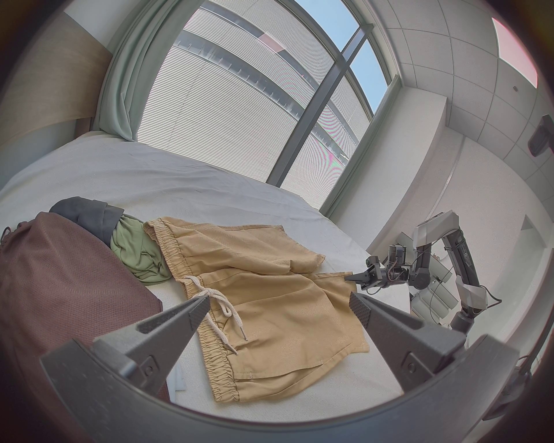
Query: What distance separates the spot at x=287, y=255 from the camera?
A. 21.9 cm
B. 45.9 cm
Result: B
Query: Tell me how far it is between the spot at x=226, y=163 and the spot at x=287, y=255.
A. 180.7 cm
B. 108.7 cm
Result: B
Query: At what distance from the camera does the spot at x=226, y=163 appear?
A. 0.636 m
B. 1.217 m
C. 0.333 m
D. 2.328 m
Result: B
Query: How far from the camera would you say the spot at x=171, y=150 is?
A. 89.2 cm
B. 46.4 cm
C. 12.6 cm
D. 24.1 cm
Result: A
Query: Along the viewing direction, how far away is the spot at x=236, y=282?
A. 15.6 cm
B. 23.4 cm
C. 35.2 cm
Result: B
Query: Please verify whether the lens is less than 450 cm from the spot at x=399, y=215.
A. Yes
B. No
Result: A
